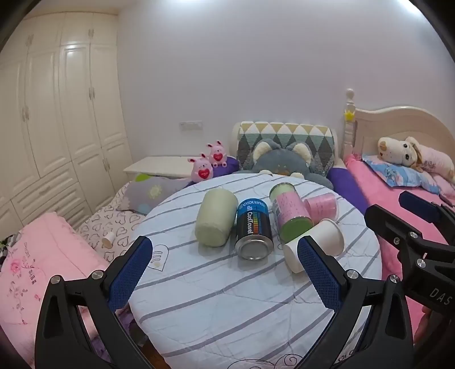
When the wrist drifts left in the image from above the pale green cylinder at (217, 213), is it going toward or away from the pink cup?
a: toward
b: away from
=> b
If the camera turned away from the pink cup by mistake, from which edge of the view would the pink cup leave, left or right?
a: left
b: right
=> b
